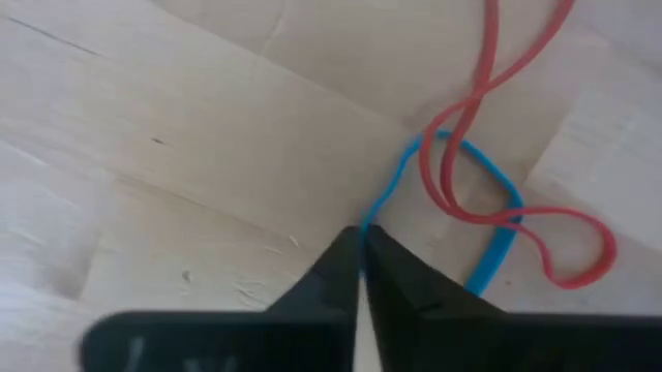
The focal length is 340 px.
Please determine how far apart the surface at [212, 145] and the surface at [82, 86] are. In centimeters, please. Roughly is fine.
About 3 centimeters.
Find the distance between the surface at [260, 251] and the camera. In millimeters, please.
Maybe 96 millimeters.
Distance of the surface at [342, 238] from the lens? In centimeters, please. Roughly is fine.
Approximately 9 centimeters.
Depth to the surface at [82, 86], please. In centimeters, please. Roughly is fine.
I'd say 8 centimeters.
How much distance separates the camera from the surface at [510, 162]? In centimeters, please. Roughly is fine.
Maybe 9 centimeters.
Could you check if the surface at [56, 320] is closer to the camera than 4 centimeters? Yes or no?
no
